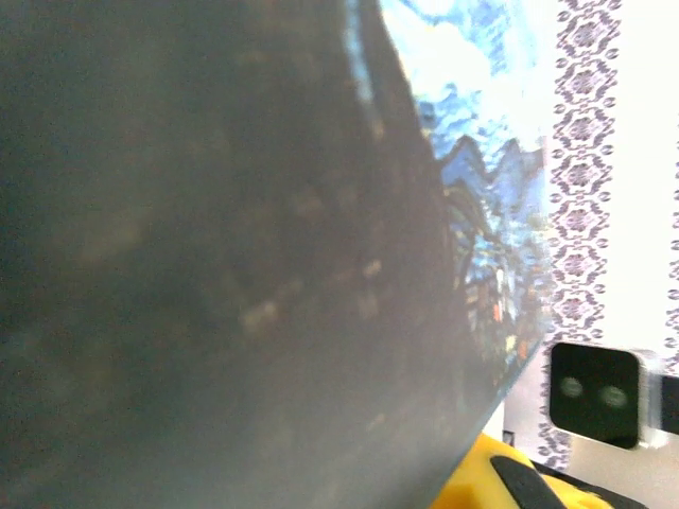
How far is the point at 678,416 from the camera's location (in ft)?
0.546

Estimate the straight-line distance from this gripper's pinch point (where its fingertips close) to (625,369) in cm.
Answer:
15.0

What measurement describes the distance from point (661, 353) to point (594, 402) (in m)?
0.441

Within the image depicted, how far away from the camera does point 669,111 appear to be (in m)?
0.493

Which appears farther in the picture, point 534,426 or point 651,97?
point 534,426

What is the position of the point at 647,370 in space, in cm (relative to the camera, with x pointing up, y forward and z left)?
(-4.6, 17.1, -13.0)

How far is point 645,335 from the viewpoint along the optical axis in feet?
1.695

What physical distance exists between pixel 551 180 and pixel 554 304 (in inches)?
6.70

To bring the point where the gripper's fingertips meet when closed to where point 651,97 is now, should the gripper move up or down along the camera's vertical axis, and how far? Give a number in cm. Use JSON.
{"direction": "up", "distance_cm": 23.0}

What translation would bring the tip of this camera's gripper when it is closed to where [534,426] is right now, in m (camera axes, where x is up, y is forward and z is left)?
(-0.207, 0.498, -0.288)

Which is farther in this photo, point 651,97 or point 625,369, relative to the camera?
point 651,97

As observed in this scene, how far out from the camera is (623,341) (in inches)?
20.84

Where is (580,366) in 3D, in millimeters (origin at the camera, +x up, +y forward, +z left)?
(-50, 189, -114)

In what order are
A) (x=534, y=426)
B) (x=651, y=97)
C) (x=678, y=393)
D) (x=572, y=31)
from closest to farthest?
(x=678, y=393) < (x=651, y=97) < (x=572, y=31) < (x=534, y=426)

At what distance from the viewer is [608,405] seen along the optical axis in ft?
0.584

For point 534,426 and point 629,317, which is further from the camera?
point 534,426

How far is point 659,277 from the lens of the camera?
507 mm

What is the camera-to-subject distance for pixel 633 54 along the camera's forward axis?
51.0 cm

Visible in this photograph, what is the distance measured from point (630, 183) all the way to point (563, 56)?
19.0 cm

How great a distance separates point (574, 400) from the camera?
0.618 ft

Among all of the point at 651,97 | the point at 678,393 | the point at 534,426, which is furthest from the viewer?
the point at 534,426

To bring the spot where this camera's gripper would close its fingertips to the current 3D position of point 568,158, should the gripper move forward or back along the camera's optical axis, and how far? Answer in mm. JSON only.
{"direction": "forward", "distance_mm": 459}

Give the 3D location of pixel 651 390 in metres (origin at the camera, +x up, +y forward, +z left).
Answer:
(-0.054, 0.169, -0.131)

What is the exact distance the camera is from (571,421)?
187mm

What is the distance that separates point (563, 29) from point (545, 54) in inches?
1.39

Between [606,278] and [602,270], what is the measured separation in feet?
0.035

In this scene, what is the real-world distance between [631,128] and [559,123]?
0.082 m
